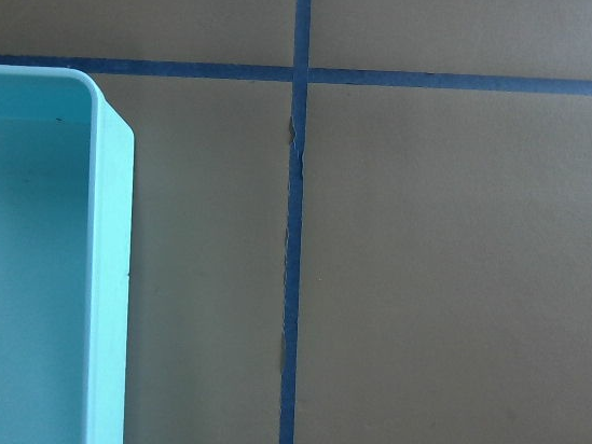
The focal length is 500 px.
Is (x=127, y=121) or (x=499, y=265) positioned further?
(x=499, y=265)

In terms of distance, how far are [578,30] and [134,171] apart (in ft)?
1.07

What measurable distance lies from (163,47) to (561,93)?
0.28 meters

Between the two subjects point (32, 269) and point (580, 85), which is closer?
point (32, 269)

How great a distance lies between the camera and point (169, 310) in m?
0.34

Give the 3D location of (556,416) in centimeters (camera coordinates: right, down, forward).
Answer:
(18.9, 14.1, 36.6)

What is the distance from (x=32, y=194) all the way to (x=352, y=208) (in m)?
0.22

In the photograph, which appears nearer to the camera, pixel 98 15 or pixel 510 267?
pixel 98 15

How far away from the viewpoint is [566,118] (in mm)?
358

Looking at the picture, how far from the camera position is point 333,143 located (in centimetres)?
34.8

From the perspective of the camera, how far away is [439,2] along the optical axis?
349 millimetres

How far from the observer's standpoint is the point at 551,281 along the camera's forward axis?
362 mm

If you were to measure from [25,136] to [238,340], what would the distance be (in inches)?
7.92

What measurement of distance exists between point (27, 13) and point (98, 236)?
190mm

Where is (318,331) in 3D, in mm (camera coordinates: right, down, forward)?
(16, 77, 352)

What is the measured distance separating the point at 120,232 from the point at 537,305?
291 millimetres

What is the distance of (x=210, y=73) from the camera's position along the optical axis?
34.0cm

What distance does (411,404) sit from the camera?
359 mm

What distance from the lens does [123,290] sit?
0.32m

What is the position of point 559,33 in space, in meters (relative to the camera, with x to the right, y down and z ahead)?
(0.186, -0.133, 0.355)

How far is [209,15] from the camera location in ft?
1.11
